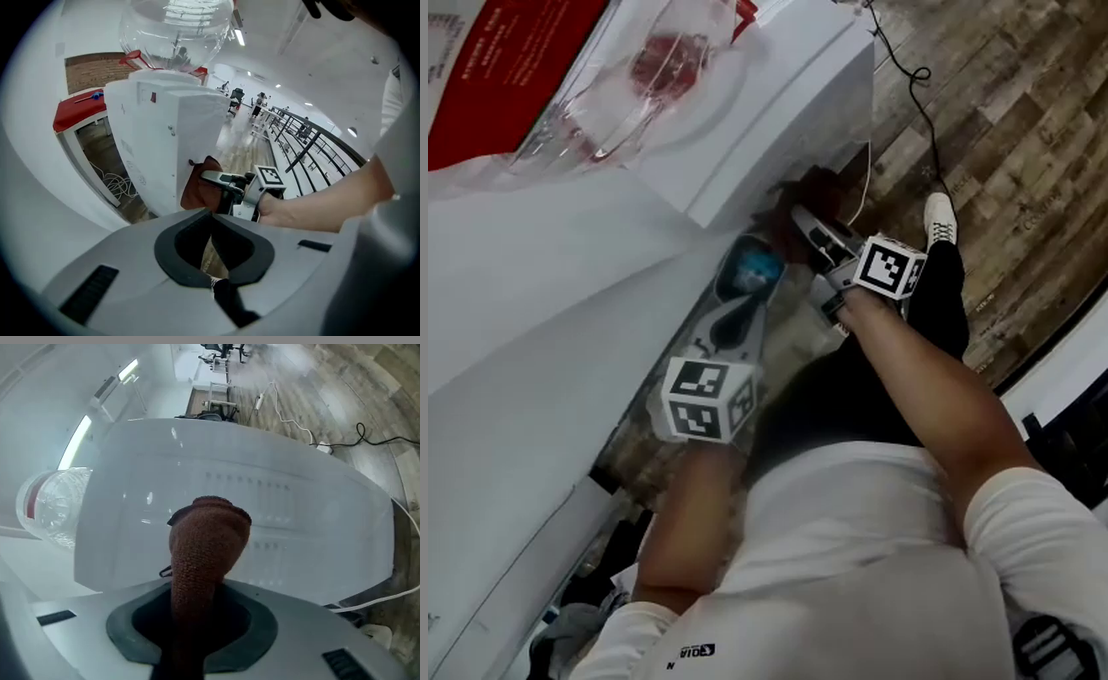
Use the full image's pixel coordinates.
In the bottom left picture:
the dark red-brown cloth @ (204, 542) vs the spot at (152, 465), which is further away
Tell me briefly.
I'd go with the spot at (152, 465).
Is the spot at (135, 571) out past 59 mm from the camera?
Yes.
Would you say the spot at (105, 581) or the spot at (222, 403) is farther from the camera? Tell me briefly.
The spot at (222, 403) is farther.
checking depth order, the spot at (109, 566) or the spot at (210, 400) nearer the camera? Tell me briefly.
The spot at (109, 566) is closer to the camera.
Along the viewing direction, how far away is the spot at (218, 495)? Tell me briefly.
The camera is 157 mm from the spot at (218, 495).
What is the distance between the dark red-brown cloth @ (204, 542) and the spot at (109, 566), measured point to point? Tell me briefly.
Close to 140 mm.
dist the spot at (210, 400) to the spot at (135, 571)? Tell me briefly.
~3794 mm
